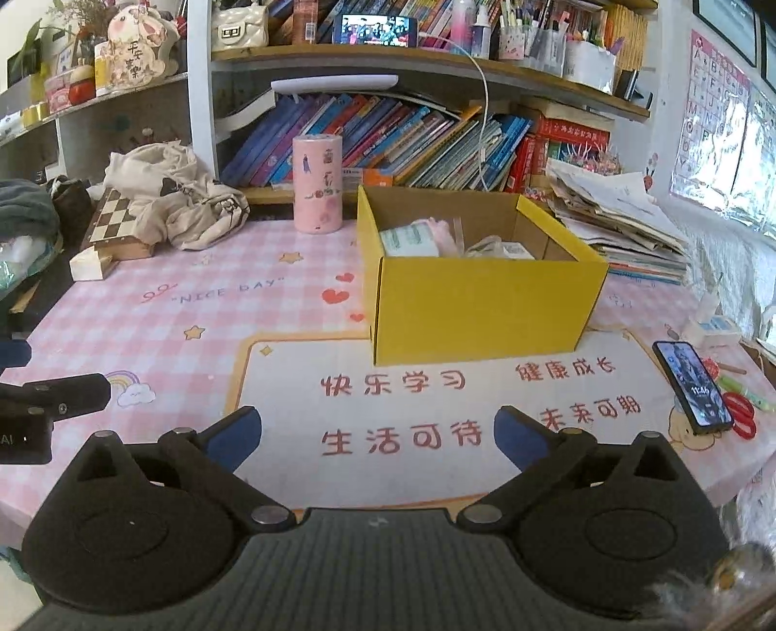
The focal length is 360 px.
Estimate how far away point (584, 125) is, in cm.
64.4
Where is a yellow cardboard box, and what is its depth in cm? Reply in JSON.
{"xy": [485, 301], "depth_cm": 32.1}
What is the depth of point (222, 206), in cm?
58.0
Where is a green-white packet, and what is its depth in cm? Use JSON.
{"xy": [410, 241], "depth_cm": 30.8}
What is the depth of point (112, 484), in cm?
5.3
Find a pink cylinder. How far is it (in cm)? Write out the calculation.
Position in the image: (318, 185)
Opposite edges: (292, 184), (343, 183)
Apparent span = sqrt((343 - 292)**2 + (184 - 183)**2) = 51 px
Physical span ~ 8.4 cm
Distance = focal length * physical span / apparent span = 360 * 8.4 / 51 = 59.3 cm
